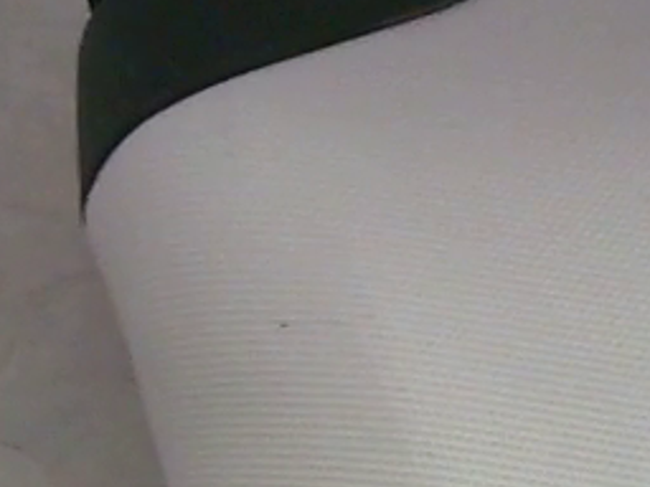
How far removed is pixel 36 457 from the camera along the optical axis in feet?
1.070

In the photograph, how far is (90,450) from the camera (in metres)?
0.326

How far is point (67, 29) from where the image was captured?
0.406 meters

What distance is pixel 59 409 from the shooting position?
0.333 metres

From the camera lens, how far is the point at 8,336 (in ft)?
1.140

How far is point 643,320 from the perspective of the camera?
0.114m

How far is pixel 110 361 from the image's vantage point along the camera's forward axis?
13.37 inches

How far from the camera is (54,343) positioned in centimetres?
34.4
